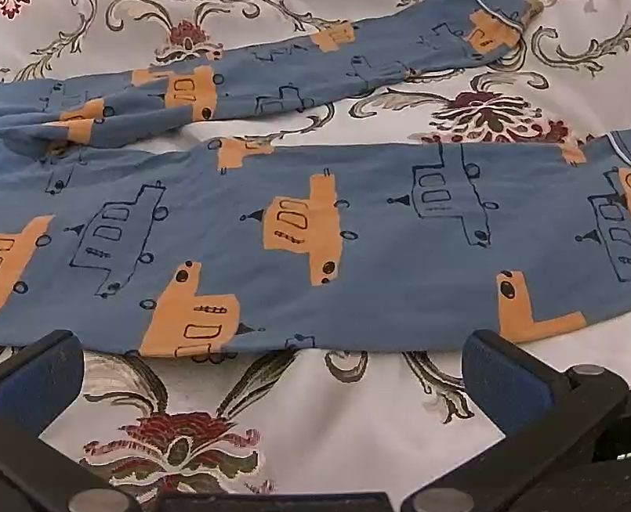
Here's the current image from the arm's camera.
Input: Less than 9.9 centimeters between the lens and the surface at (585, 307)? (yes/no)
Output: no
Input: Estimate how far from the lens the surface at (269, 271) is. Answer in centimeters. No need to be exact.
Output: Maybe 27 centimeters.
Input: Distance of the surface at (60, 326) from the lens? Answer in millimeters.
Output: 253 millimeters or so.
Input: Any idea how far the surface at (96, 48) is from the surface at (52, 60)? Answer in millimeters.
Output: About 48 millimeters apart.
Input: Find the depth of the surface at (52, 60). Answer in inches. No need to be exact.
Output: That's 20 inches.
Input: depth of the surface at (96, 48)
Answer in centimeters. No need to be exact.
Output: 53 centimeters.
